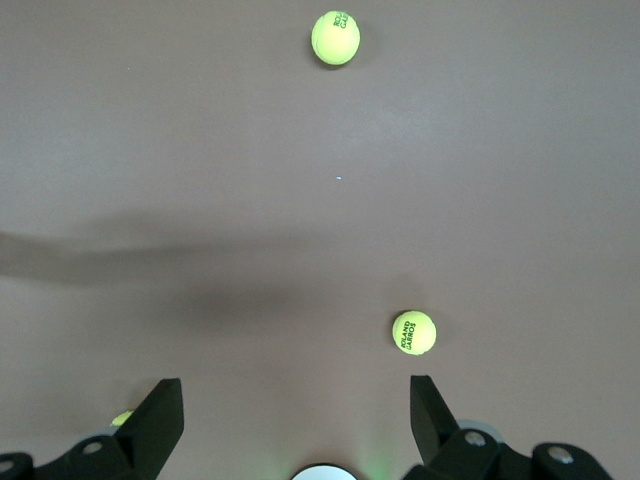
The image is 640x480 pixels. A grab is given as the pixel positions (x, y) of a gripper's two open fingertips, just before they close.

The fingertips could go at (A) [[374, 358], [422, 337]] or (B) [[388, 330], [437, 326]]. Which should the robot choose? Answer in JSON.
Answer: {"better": "B", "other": "finger_hits_object"}

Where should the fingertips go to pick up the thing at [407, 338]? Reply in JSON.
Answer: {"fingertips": [[388, 342], [436, 318]]}

